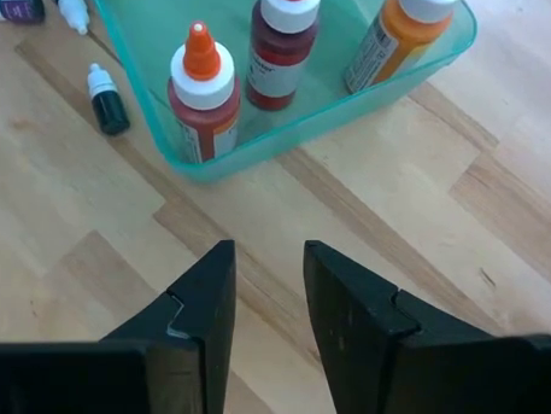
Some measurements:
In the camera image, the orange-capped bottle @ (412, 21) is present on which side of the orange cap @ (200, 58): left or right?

Right

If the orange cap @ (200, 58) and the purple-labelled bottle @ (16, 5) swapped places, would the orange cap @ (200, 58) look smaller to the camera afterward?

Yes

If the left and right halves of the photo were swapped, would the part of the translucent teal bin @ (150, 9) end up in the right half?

Yes

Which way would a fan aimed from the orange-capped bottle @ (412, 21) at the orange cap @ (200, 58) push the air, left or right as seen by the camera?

Left

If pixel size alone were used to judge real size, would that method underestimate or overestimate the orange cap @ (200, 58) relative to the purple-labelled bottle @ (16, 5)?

Overestimate

